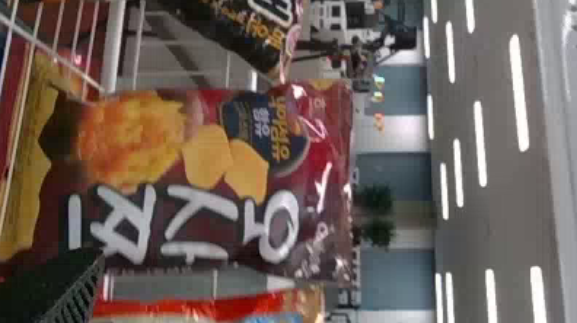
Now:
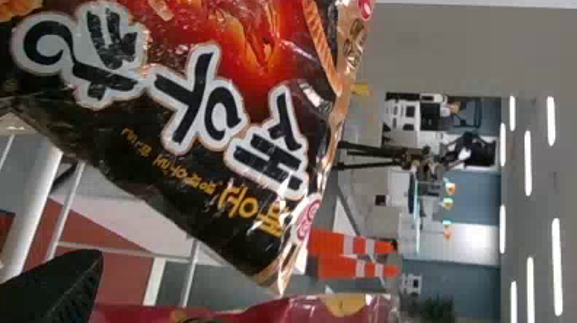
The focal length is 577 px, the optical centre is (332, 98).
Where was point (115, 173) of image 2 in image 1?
[186, 16]
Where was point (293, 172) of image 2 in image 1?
[284, 11]
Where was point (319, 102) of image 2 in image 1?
out of view
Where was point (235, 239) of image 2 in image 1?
[256, 50]
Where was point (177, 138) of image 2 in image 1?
out of view
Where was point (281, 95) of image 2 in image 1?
out of view
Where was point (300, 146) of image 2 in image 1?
out of view
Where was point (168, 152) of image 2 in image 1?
out of view
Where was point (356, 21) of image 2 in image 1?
out of view
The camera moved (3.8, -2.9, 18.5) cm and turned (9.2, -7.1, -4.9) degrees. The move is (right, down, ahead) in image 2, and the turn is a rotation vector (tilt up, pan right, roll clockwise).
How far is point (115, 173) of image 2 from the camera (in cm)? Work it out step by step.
Match in image 1: (186, 16)
Lens distortion: small
Without the rotation = (186, 16) rotated by (-9.2, 7.1, 4.9) degrees = (265, 101)
Disparity in x = 265 - 115 = 150 px
Pixels from centre = 265 - 332 = -67 px
Depth = (focal length × move right - pixels from centre × move ahead) / disparity = (577 × 3.8 - (-67) × 18.5) / 150 = (2192.6 - (-1239.5)) / 150 = 3432.1 / 150 = 22.9 cm
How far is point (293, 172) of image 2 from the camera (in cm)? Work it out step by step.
Match in image 1: (284, 11)
Lens distortion: small
Without the rotation = (284, 11) rotated by (-9.2, 7.1, 4.9) degrees = (359, 104)
Disparity in y = 104 - 172 = -68 px
Pixels from centre = 104 - 98 = 6 px
Depth = (focal length × move down - pixels from centre × move ahead) / disparity = (577 × (-2.9) - 6 × 18.5) / (-68) = (-1673.3 - 111) / (-68) = -1784.3 / (-68) = 26.2 cm
